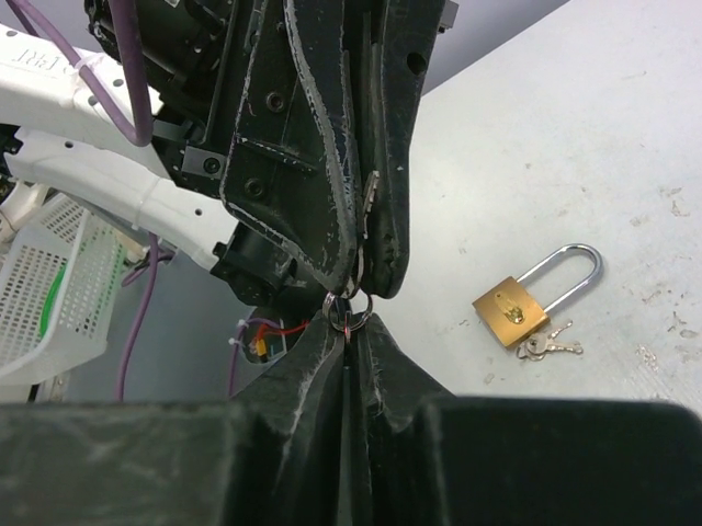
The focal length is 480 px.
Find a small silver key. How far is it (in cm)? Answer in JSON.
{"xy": [542, 344], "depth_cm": 40.3}
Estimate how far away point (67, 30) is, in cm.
56.8
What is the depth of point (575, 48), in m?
0.577
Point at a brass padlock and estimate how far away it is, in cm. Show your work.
Pixel: (509, 311)
Endpoints: (489, 328), (594, 247)
Apparent span = sqrt((594 - 489)**2 + (328 - 247)**2) = 133 px
Physical span ~ 11.9 cm
Depth = focal length * physical span / apparent span = 480 * 11.9 / 133 = 42.9 cm
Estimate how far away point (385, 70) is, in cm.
14.3
